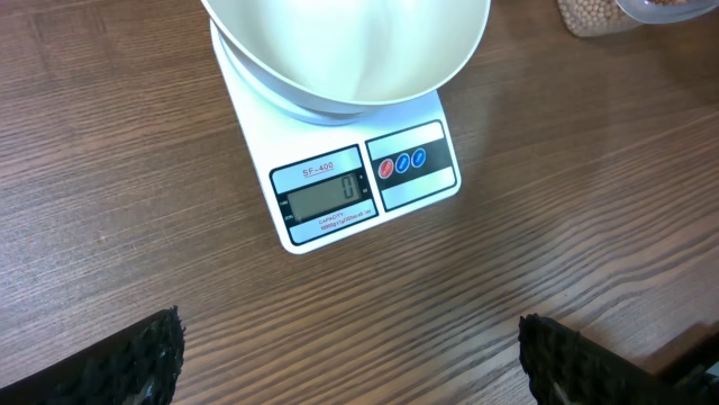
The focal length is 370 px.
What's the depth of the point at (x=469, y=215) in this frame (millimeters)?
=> That's 313 mm.
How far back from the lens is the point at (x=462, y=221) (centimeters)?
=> 31.1 cm, roughly.
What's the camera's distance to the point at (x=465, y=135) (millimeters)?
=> 318 mm from the camera.
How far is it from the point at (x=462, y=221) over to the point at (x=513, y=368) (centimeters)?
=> Estimated: 13.7 cm.
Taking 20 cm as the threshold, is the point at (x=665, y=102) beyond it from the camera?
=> Yep.
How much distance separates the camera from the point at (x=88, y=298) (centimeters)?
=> Roughly 22.6 cm from the viewpoint.
